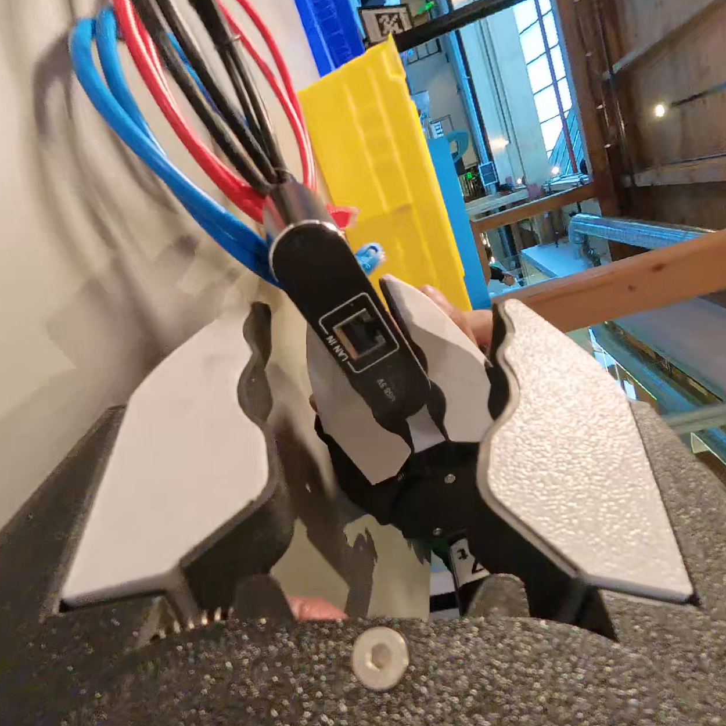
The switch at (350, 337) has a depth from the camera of 5.4 inches.
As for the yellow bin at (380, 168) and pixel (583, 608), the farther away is the yellow bin at (380, 168).
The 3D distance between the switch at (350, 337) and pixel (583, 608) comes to 3.6 inches.
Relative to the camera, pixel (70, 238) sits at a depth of 5.5 inches.
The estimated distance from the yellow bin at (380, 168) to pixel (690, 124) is 210.3 inches.
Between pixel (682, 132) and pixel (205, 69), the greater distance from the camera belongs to pixel (682, 132).
